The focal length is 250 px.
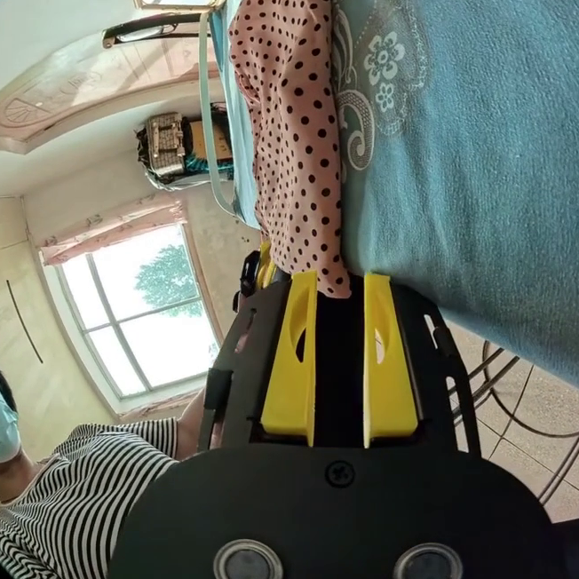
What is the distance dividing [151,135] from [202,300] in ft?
8.761

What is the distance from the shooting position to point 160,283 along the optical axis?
4.021 m

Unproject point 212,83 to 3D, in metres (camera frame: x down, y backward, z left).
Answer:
(-1.934, -1.868, 0.844)

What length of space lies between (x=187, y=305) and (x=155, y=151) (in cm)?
270.5

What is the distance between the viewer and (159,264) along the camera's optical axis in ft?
12.725

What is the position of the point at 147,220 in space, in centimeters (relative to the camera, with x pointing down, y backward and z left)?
(-97.0, -333.4, 212.1)

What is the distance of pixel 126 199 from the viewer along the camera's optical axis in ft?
10.142

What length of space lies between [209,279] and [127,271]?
144.0cm

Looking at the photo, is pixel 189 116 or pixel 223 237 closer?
pixel 189 116

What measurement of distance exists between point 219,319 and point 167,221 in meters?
1.824

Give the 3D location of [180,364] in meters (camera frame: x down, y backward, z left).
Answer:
(1.466, -4.680, 2.208)

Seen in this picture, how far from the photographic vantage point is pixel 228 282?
13.449 ft

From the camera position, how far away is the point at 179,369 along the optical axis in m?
4.711

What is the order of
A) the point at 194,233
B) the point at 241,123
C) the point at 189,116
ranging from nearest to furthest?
the point at 241,123 < the point at 189,116 < the point at 194,233

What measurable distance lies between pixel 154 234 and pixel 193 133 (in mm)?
1810

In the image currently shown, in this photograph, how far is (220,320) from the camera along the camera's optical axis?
4.311 metres

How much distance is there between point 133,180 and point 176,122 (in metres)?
1.283

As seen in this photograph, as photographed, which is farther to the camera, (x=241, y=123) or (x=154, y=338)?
(x=154, y=338)

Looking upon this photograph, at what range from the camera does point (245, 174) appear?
801 mm

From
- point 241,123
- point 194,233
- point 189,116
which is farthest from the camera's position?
point 194,233

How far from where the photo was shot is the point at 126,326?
13.403ft

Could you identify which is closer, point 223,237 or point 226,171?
point 226,171

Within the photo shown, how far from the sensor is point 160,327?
14.122ft
